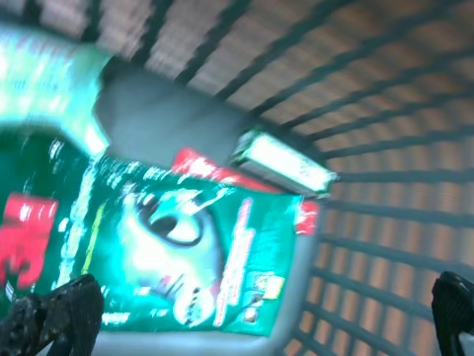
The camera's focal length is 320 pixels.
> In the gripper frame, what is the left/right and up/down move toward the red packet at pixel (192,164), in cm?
The gripper should go 6.7 cm left and 4.1 cm down.
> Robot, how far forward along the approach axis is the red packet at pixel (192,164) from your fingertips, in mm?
189 mm from the fingertips.
